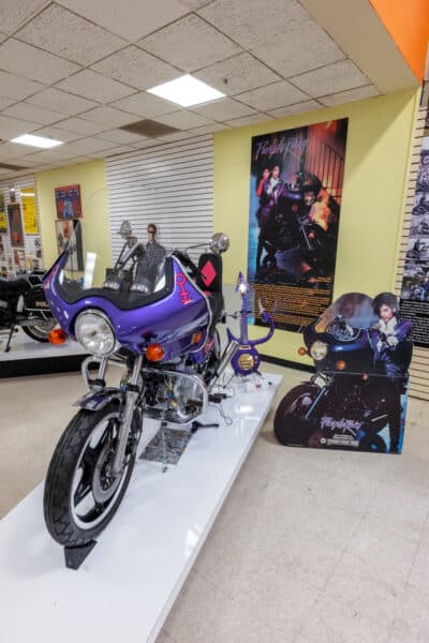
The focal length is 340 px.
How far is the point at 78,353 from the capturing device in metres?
4.15

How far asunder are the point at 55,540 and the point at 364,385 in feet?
6.98

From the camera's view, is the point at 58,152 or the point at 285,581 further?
the point at 58,152

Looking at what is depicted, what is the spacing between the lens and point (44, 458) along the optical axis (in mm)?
2502

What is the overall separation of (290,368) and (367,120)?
2.98m

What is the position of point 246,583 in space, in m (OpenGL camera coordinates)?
(0.15, -1.23, -1.58)

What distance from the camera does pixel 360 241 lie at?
12.4ft

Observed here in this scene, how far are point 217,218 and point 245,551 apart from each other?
4.17 meters

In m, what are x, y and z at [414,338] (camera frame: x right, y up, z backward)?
(2.12, -0.18, -3.57)

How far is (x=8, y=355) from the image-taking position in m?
3.92

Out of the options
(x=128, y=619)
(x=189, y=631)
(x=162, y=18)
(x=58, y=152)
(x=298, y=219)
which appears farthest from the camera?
(x=58, y=152)

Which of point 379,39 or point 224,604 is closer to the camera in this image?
point 224,604

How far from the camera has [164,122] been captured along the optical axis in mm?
4312

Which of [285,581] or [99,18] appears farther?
[99,18]

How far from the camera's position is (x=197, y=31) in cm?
242

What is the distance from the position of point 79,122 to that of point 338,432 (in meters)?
4.71

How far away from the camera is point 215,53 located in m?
2.70

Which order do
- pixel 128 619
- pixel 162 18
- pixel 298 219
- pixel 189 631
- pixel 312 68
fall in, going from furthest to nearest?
pixel 298 219, pixel 312 68, pixel 162 18, pixel 189 631, pixel 128 619

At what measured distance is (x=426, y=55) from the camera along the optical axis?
3.10 m

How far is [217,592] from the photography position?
1.54 metres

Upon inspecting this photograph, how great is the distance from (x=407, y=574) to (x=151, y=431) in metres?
1.62

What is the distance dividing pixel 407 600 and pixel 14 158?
799 cm

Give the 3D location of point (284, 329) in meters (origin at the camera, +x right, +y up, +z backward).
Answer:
(0.94, -0.11, -4.53)
